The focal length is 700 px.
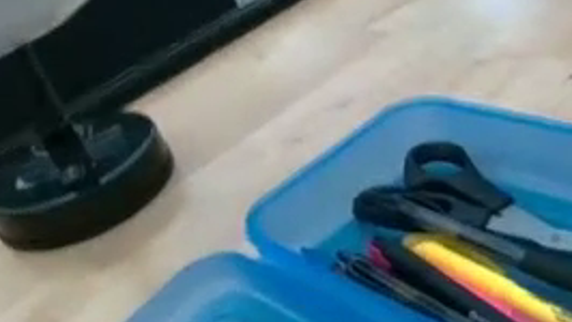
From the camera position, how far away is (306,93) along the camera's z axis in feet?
1.741

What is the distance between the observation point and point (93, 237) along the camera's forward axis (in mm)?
444

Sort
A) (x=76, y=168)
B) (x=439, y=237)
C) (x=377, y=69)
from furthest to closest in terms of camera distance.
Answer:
1. (x=377, y=69)
2. (x=76, y=168)
3. (x=439, y=237)

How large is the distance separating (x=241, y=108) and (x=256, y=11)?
0.611ft

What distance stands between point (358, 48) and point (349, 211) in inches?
9.31

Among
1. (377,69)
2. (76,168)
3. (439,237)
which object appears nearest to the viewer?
(439,237)

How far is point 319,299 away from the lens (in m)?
0.281

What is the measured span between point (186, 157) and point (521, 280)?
276 millimetres

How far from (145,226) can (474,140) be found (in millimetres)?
206

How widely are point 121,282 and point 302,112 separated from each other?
0.184 meters

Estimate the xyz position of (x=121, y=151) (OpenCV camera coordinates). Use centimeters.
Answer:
(-10.6, -0.5, 46.9)

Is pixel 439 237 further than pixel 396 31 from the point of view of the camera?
No

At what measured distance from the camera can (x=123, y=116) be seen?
51.4 centimetres

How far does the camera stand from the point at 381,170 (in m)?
0.379

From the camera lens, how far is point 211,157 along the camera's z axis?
48.8 cm

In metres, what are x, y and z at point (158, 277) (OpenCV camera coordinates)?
(-0.069, 0.065, 0.385)

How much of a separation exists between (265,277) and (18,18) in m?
0.153

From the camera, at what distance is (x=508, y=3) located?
0.561 meters

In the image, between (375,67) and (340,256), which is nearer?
(340,256)

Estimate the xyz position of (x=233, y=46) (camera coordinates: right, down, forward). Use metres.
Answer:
(-0.047, -0.105, 0.666)

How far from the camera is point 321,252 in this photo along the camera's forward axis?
1.146ft

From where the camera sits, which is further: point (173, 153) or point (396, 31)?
point (396, 31)

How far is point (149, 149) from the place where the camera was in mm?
467
